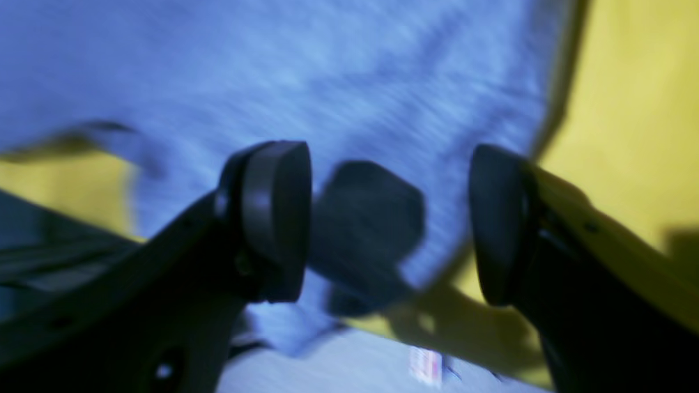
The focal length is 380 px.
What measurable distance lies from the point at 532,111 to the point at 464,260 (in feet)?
0.18

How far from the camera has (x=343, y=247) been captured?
0.496 feet

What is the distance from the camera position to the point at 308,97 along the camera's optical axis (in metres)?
0.16

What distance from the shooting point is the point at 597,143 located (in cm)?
10.9

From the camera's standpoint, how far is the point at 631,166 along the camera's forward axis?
105mm

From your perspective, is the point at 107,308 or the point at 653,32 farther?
the point at 653,32

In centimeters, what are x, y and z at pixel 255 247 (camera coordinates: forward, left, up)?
(8.8, 2.1, -1.1)

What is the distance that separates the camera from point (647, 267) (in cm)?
6.1

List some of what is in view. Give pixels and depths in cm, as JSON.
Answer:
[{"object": "t-shirt", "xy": [286, 41], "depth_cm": 16.2}]

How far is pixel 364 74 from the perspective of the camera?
0.14 metres

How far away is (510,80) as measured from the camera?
0.12 metres

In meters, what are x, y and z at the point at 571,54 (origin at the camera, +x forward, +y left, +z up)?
(0.111, -0.069, 0.044)

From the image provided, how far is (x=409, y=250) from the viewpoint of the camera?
0.460 feet

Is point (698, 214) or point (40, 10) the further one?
point (40, 10)

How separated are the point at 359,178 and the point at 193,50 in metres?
0.11

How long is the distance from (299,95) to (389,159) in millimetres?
49

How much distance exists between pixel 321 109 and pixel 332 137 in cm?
1.3

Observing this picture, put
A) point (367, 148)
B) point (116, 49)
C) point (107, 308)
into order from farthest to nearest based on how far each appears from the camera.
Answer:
point (116, 49)
point (367, 148)
point (107, 308)
